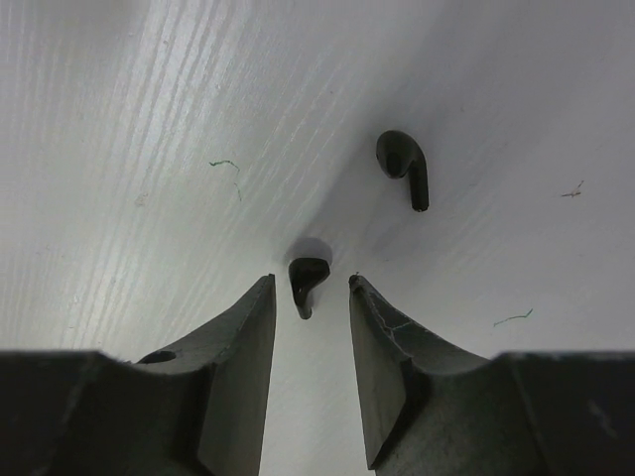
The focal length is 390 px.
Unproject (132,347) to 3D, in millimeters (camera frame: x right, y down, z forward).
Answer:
(-92, 54, 192)

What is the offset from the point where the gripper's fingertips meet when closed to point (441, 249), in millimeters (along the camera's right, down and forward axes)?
(50, -13, 1)

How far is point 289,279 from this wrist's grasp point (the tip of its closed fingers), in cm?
1.7

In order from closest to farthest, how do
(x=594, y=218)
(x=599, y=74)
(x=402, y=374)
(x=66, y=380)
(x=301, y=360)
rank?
(x=66, y=380)
(x=402, y=374)
(x=599, y=74)
(x=594, y=218)
(x=301, y=360)

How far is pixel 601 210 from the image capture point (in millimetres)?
137

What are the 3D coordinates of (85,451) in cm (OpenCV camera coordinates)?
(-1.9, 1.7, 3.1)

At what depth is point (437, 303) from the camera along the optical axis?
164 mm

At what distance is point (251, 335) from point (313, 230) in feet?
0.214

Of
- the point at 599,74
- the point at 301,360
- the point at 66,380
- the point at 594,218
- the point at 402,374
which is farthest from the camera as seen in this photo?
the point at 301,360

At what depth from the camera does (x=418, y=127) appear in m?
0.127

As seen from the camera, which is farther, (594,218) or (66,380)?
(594,218)

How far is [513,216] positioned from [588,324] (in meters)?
0.067

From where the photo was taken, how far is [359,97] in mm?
124

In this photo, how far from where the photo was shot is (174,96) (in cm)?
12.8

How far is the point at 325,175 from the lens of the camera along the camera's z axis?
0.138m

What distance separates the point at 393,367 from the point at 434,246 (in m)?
0.089

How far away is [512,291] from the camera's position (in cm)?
15.8

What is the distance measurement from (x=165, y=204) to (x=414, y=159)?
9.4 cm

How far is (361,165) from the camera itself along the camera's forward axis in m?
0.136

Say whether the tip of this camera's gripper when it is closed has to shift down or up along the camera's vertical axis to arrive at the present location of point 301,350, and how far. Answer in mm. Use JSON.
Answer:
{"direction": "down", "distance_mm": 36}

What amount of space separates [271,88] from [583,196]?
11.4 centimetres

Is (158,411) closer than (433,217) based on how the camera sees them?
Yes

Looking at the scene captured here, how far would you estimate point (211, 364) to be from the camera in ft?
0.221

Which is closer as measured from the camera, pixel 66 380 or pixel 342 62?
pixel 66 380

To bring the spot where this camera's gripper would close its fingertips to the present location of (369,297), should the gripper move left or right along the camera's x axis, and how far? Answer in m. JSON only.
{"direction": "right", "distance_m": 0.017}

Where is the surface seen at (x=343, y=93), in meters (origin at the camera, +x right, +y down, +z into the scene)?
(0.008, -0.047, 0.124)

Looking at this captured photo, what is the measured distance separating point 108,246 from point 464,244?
0.475 feet
